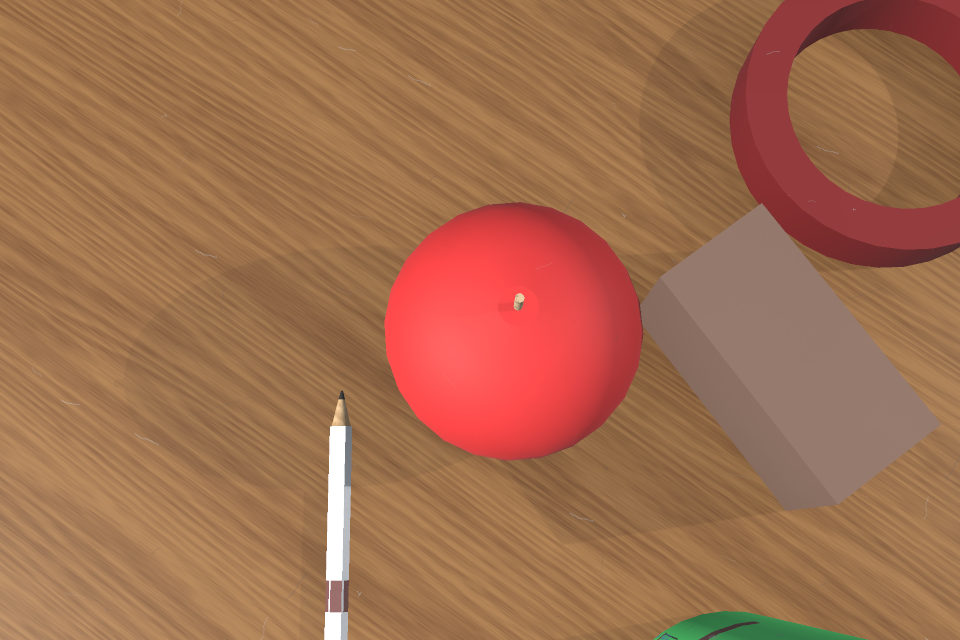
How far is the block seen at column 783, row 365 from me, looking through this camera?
around 13 inches
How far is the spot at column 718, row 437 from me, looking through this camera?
around 15 inches
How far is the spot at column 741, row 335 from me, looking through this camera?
around 13 inches
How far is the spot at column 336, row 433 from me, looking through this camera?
around 14 inches
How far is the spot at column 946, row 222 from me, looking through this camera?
around 14 inches
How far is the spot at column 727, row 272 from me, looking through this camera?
around 13 inches
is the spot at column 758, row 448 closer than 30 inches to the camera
yes
